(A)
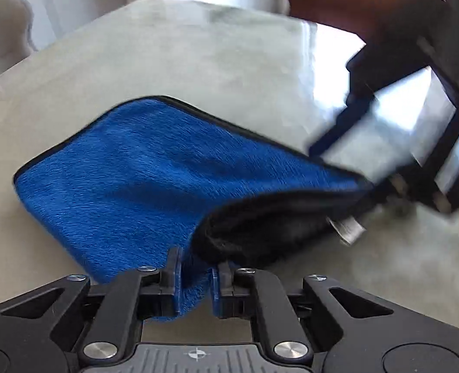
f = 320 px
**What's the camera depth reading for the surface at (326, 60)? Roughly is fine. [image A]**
Approximately 40 centimetres.

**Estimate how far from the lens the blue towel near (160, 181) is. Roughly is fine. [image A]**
Approximately 25 centimetres.

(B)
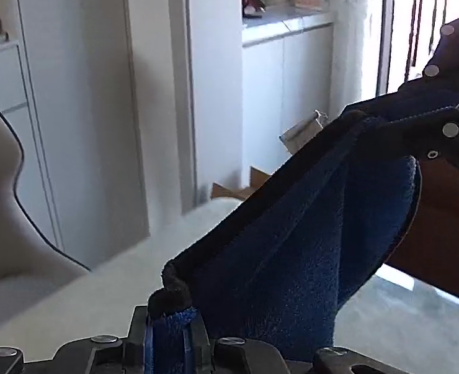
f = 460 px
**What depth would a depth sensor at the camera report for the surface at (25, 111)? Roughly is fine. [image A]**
Approximately 37 centimetres.

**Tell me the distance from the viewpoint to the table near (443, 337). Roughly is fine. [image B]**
Approximately 49 centimetres.

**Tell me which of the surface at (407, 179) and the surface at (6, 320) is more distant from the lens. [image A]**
The surface at (407, 179).

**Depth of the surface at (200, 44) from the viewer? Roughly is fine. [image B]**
Approximately 133 centimetres.

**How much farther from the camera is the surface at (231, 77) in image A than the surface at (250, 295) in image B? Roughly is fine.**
21 centimetres.

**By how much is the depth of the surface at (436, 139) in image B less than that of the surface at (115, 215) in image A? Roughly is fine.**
8 centimetres.

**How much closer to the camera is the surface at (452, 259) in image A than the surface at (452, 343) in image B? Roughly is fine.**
28 centimetres.

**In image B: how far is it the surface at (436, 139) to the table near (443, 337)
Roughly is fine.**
Approximately 42 centimetres.

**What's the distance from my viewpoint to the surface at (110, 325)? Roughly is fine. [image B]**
Approximately 53 centimetres.

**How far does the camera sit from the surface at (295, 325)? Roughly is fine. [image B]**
Approximately 17 centimetres.

